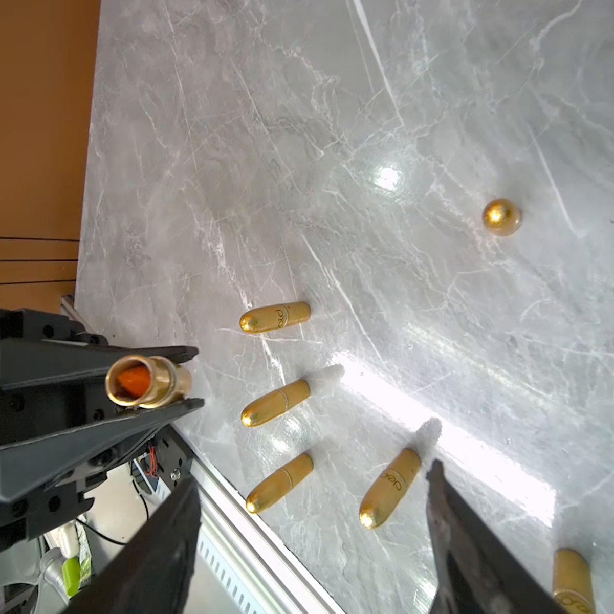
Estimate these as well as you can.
(1) How far laterally do the gripper fingers have to travel to be aligned with the orange stick seen at (135, 382)? In cm, please. Return JSON. Use signs: + is right.
Solution: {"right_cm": -6.6}
(2) From the tips of the fingers, how far forward along the approach axis is the orange stick seen at (135, 382)? In cm, please. Return JSON.
Solution: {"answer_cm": 3.6}
